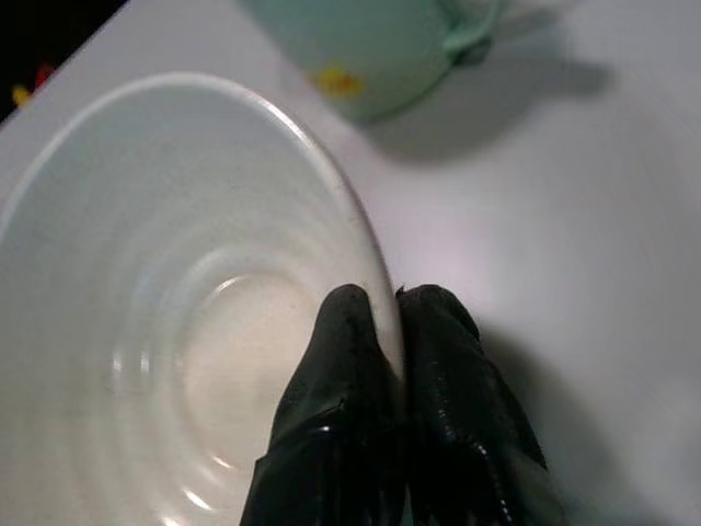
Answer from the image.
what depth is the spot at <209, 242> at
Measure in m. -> 0.151
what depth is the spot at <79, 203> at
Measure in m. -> 0.147
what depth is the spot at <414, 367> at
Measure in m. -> 0.071
